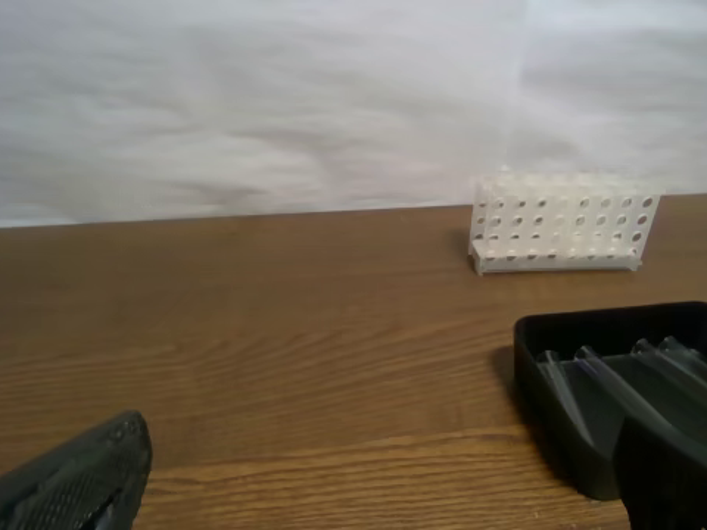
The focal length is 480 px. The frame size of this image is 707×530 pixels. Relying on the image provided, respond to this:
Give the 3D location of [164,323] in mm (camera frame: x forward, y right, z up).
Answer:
(429, -166, -51)

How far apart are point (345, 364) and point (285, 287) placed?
0.13 m

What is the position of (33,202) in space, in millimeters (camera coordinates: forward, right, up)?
(600, -389, 76)

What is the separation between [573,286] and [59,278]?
1.715 ft

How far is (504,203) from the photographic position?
17.90 inches

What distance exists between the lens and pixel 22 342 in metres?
0.41

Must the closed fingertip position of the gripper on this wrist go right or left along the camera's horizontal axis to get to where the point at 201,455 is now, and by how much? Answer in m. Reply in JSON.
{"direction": "left", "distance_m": 0.101}

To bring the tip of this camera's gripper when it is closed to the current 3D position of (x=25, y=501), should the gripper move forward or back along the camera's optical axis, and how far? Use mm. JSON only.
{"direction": "back", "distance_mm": 27}

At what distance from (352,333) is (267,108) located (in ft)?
1.01

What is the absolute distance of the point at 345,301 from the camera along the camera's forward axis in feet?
1.49

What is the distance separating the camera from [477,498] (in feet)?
0.89

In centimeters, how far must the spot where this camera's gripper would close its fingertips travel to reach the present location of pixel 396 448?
22.5

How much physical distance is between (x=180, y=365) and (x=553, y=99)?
1.753 ft

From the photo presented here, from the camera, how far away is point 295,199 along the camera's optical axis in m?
0.63

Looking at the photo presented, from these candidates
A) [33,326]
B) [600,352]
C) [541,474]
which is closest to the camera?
[541,474]

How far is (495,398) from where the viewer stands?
34.0 cm

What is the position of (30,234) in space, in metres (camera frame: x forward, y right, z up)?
(0.591, -0.387, 0.036)

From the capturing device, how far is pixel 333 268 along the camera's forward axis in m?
0.51

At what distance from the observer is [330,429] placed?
32.0 centimetres

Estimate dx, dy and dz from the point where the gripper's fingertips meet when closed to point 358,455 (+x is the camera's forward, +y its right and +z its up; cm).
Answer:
(20.3, -0.2, -8.4)

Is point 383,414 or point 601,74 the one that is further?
point 601,74

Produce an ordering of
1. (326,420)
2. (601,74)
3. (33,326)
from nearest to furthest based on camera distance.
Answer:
(326,420) < (33,326) < (601,74)

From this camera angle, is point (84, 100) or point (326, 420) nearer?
point (326, 420)

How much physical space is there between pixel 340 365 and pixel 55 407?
0.667ft

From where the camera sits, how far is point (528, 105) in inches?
23.53

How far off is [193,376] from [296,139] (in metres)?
0.33

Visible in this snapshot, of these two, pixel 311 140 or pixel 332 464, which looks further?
pixel 311 140
